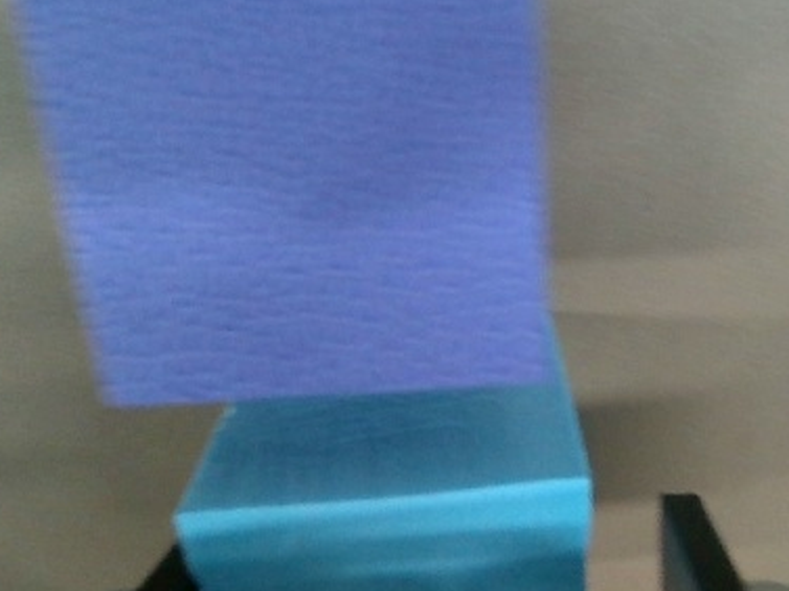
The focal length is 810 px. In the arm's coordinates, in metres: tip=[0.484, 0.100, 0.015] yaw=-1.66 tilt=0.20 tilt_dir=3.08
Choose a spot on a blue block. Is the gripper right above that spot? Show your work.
Blue block: at (386, 550)
Where the gripper would land: (456, 524)
Offset right in the picture ~ -0.008 m
Offset up in the picture ~ 0.028 m, after correcting for the viewing angle (in raw pixels, the point is below the landing spot)
Picture right, in the arm's axes = (cos(yaw), sin(yaw)) = (cos(-1.66), sin(-1.66)) = (-0.089, -0.996)
Picture up, in the arm's axes = (-sin(yaw), cos(yaw)) = (0.996, -0.089)
Move = offset right * picture right + offset up * picture up = -0.008 * (-0.089, -0.996) + 0.028 * (0.996, -0.089) = (0.029, 0.005) m
New position = tip + move = (0.484, 0.100) + (0.029, 0.005) = (0.513, 0.105) m
Distance to move = sqrt(0.029**2 + 0.005**2) = 0.029 m
Lined up (within 0.02 m)? 0.029 >= 0.02, so no
